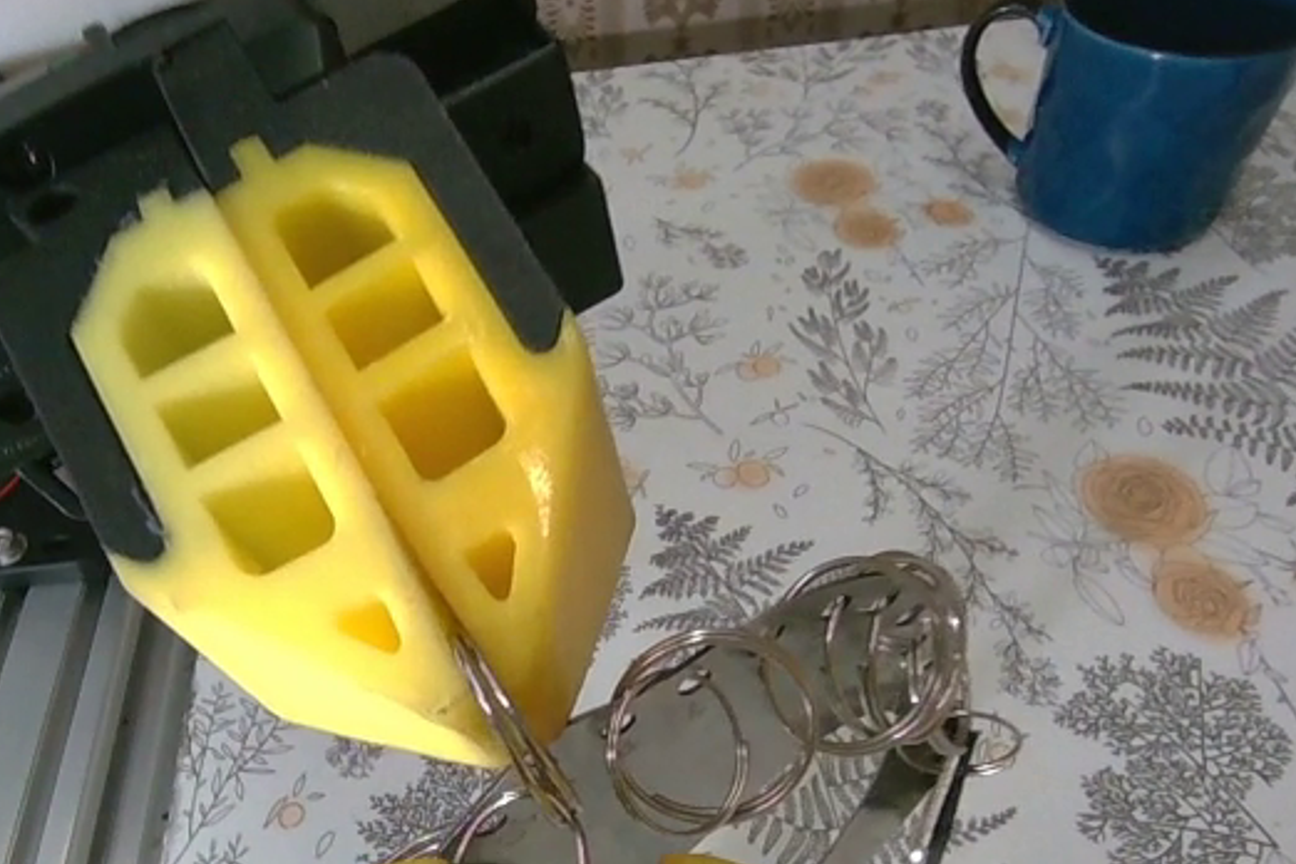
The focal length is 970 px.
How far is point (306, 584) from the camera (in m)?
0.090
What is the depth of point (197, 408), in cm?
9.6
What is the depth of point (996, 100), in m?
0.495
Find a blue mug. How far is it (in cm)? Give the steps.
Position in the image: (1113, 170)
Opposite edges: (992, 7), (1254, 148)
Apparent span = sqrt((1254 - 992)^2 + (148 - 7)^2) = 298 px
Real span: about 11.6 cm
Depth = focal length * real span / apparent span = 970 * 11.6 / 298 = 37.8 cm
